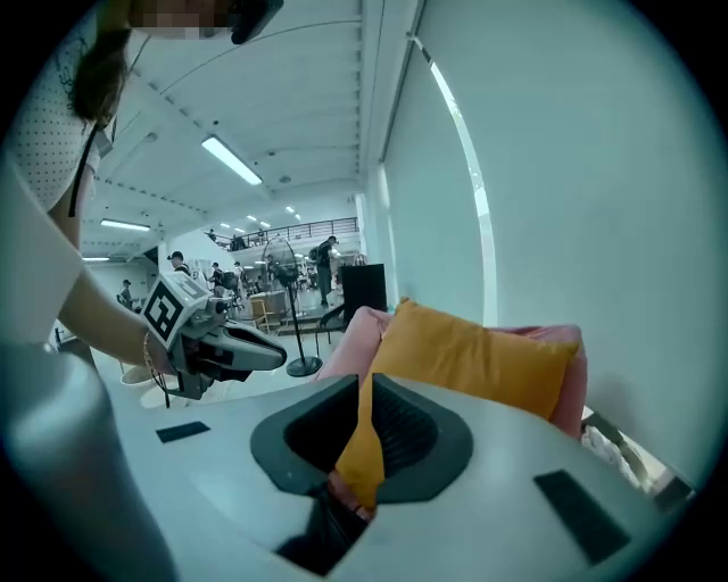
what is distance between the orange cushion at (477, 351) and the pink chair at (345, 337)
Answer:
16 inches
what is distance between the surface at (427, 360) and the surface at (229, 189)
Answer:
162 inches
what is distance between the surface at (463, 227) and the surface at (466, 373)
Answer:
30 inches
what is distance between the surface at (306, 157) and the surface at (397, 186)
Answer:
66 inches
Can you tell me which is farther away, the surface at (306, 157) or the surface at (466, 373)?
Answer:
the surface at (306, 157)
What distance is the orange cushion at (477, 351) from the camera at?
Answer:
10 inches
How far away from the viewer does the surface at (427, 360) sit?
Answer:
11 inches
